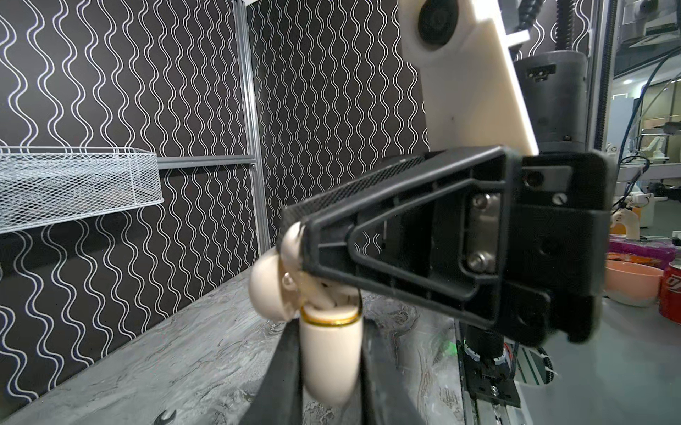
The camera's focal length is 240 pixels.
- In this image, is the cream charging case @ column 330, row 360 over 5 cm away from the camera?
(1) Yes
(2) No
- (1) Yes
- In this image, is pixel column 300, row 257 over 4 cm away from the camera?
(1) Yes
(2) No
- (1) Yes
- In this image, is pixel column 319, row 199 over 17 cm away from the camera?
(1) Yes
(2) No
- (2) No
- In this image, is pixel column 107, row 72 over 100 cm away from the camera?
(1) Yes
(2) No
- (2) No
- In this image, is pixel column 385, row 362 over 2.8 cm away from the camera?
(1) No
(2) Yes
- (2) Yes
